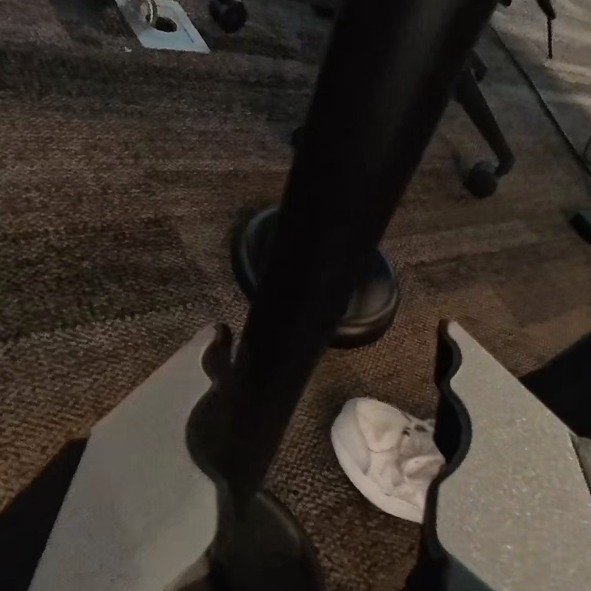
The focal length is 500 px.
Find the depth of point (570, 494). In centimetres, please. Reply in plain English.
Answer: The distance from the camera to point (570, 494) is 7.2 centimetres.
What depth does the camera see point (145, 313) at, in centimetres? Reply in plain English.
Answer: Looking through the camera, point (145, 313) is about 58.3 centimetres away.
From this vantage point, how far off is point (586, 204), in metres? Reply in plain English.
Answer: The z-distance from the camera to point (586, 204) is 1.236 metres.
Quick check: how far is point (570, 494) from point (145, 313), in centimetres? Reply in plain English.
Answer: The distance separating point (570, 494) and point (145, 313) is roughly 55.2 centimetres.
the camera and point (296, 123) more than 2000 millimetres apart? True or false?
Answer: false
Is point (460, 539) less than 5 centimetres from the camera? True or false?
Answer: false
